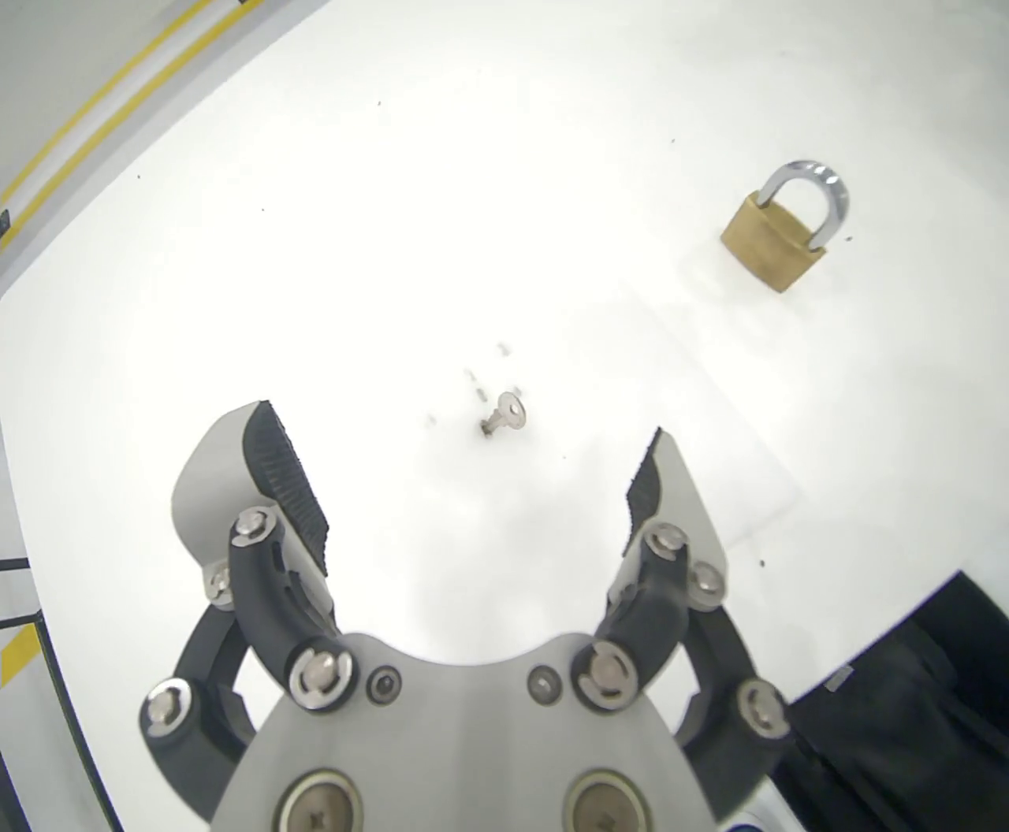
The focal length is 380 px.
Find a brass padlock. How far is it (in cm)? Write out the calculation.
Location: (765, 238)
Edges: (745, 266), (837, 174)
Apparent size = √((837 - 745)² + (266 - 174)²) = 130 px
Physical size ≈ 5.9 cm
Distance = focal length · physical size / apparent size = 380 · 5.9 / 130 = 17.2 cm
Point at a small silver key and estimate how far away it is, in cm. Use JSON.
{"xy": [509, 411], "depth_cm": 19.7}
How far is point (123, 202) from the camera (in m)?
0.310
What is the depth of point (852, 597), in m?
0.163
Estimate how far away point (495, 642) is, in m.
0.187
